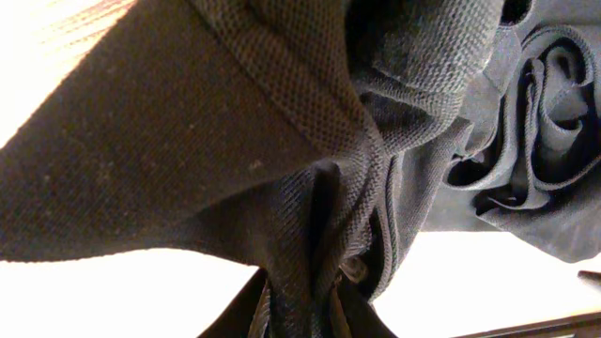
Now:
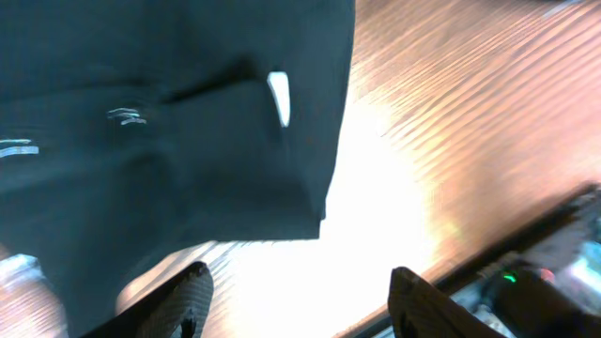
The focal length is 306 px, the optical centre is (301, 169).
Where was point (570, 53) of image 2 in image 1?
out of view
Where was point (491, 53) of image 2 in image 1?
out of view
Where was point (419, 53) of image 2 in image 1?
out of view
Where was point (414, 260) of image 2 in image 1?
out of view
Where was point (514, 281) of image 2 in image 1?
out of view
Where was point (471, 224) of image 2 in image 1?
out of view
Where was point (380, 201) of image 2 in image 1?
out of view
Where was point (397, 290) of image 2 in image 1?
on the gripper
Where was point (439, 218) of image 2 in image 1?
out of view
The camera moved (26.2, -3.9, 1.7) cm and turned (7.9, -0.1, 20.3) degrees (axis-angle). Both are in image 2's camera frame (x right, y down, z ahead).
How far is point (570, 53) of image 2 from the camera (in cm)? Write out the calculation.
Same point in image 1: out of view, so can't triangulate
Depth ≈ 25.2 cm
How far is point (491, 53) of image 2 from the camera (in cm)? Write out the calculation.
Same point in image 1: out of view, so can't triangulate
Depth ≈ 23.4 cm
